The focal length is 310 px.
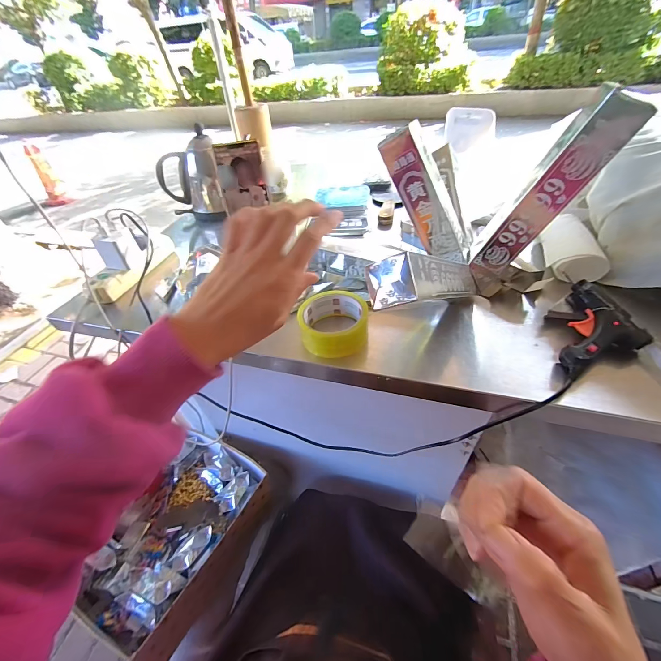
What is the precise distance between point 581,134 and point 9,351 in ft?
7.428

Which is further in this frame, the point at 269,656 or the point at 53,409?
the point at 269,656

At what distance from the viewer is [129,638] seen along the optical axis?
474 mm

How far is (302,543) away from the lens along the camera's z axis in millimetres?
541

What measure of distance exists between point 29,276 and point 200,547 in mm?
2237

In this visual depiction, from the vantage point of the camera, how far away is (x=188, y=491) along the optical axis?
0.627 meters

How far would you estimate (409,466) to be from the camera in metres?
0.768

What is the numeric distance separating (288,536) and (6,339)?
2102 mm

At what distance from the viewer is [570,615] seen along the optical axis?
15.3 cm

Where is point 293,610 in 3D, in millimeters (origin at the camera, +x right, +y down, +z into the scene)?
(-58, 436, 488)

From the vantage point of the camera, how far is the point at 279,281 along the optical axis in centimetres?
24.5

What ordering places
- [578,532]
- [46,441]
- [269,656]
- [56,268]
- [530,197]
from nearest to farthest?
1. [578,532]
2. [46,441]
3. [530,197]
4. [269,656]
5. [56,268]

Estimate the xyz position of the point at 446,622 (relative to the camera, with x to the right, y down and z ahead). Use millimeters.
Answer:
(156, 394, 424)

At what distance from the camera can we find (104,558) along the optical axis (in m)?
0.522

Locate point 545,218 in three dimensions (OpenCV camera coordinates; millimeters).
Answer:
(235, -122, 343)

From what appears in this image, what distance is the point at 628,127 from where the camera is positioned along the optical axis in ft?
0.909

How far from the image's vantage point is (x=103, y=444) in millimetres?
204

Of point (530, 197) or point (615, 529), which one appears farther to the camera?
point (615, 529)

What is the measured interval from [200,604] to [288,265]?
59.2 centimetres

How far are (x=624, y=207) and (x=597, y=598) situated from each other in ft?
1.568

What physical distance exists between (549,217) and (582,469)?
789 millimetres

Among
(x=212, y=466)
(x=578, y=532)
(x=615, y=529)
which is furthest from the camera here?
(x=615, y=529)

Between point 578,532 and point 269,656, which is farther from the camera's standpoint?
point 269,656
